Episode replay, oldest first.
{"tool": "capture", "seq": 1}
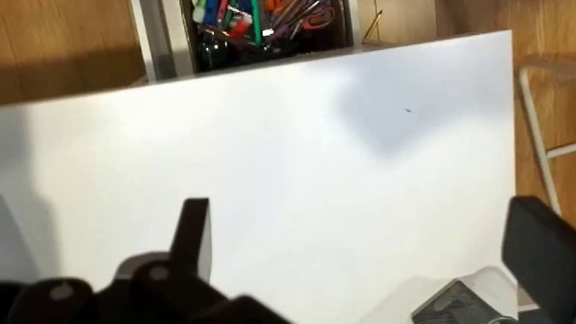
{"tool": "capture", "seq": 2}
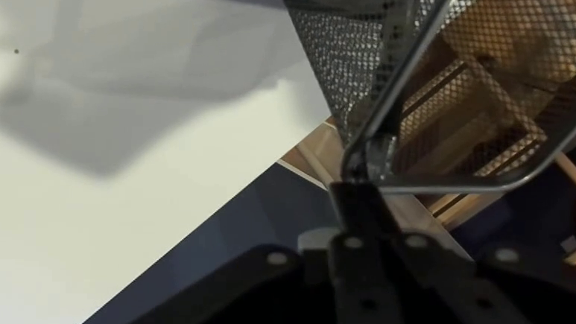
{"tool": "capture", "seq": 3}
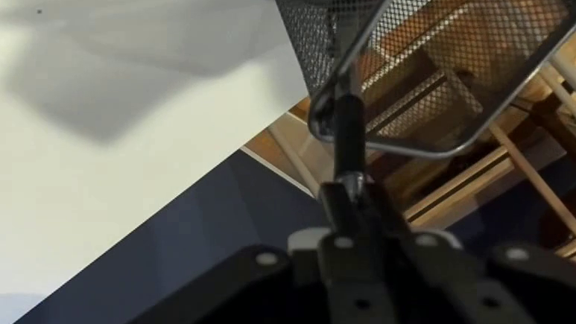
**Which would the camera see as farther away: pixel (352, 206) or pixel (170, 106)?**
pixel (170, 106)

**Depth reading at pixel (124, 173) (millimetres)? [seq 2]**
296

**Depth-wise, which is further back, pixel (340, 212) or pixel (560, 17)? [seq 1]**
pixel (560, 17)

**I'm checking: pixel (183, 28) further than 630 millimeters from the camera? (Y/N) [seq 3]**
N.

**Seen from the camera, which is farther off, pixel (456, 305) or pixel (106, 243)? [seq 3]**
pixel (106, 243)

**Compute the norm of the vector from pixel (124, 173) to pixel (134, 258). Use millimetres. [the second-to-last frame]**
84

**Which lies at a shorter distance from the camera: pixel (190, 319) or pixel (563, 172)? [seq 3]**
pixel (190, 319)

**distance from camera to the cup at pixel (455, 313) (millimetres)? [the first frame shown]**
598

